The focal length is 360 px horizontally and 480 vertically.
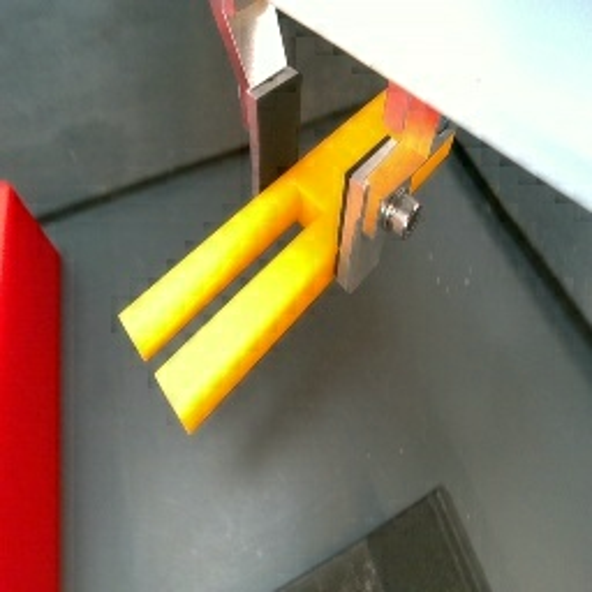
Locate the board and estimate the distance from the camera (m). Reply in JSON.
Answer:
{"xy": [24, 394], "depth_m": 0.167}

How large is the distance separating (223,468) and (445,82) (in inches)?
6.24

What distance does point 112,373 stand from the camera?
0.661 ft

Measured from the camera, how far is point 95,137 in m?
0.24

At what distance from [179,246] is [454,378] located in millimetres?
176

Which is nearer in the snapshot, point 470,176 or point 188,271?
point 188,271

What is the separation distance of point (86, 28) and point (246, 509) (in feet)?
0.78

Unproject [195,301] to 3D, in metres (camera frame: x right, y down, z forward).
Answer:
(-0.037, 0.001, 0.142)

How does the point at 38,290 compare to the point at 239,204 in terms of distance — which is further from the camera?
the point at 239,204

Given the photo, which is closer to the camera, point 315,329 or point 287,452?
point 287,452

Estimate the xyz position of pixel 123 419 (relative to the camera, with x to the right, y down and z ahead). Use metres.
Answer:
(-0.088, 0.048, 0.191)

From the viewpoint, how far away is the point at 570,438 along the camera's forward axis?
180 mm

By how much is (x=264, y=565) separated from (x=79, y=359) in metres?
0.13

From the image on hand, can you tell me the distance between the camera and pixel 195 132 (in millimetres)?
254

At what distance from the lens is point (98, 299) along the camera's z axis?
0.728 feet

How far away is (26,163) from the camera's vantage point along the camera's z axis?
0.766 feet

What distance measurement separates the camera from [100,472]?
180mm

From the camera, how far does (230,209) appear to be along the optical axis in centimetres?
24.8
